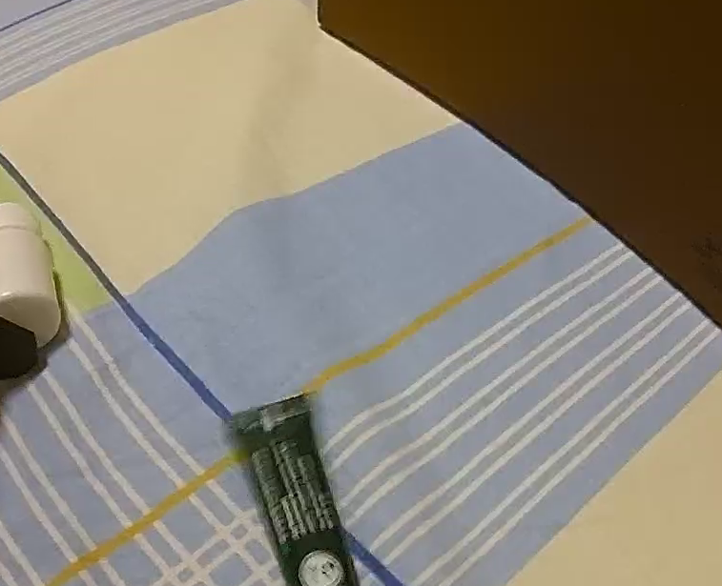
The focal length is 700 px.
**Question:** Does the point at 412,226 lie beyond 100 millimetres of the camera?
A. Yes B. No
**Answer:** A. Yes

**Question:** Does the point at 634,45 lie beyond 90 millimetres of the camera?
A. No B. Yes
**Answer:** B. Yes

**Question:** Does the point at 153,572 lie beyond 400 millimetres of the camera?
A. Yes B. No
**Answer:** B. No

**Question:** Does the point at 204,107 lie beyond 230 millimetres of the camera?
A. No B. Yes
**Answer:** B. Yes

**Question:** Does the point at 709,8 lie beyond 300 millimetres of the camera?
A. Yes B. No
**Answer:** B. No

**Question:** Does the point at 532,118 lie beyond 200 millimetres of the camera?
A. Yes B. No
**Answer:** A. Yes

